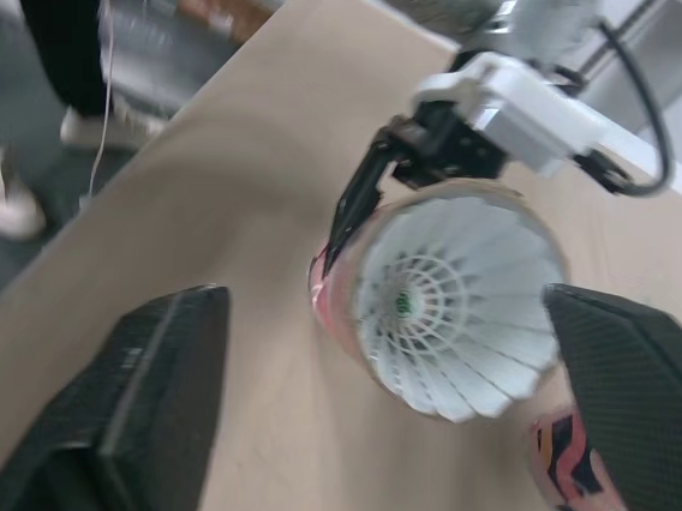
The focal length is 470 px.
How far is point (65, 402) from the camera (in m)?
0.058
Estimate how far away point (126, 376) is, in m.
0.061
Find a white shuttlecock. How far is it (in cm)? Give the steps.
Position in the image: (456, 338)
Edge pixels: (443, 416), (470, 197)
Apparent span = √((470 − 443)² + (416 − 197)²) = 221 px
True span ≈ 7.3 cm
Depth = focal length × true span / apparent span = 470 × 7.3 / 221 = 15.5 cm
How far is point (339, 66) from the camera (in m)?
0.440
